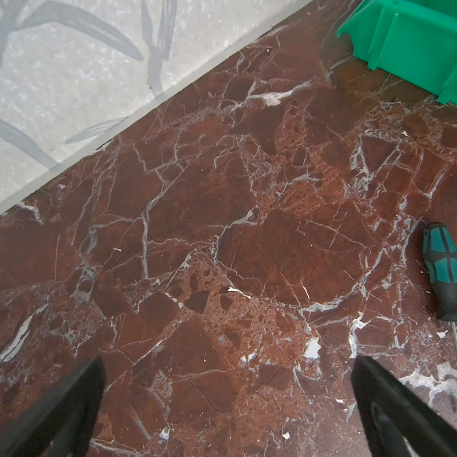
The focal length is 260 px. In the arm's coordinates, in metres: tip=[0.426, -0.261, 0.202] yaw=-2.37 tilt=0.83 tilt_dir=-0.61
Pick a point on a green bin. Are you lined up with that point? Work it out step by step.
Green bin: pixel (437, 51)
Going straight down, the gripper lands at: (263, 343)
Error right in the picture: about 0.197 m
Error up in the picture: about 0.264 m
Picture right, in the arm's axes = (cos(yaw), sin(yaw)) = (cos(-2.37), sin(-2.37)) = (-0.717, -0.697)
Picture up, in the arm's axes = (-sin(yaw), cos(yaw)) = (0.697, -0.717)
Move = error right * picture right + error up * picture up = 0.197 * (-0.717, -0.697) + 0.264 * (0.697, -0.717) = (0.043, -0.327) m
New position = tip + move = (0.426, -0.261) + (0.043, -0.327) = (0.469, -0.588) m
Length of the move = sqrt(0.043^2 + (-0.327)^2) = 0.330 m
Lined up (within 0.02 m)? 0.330 >= 0.02, so no
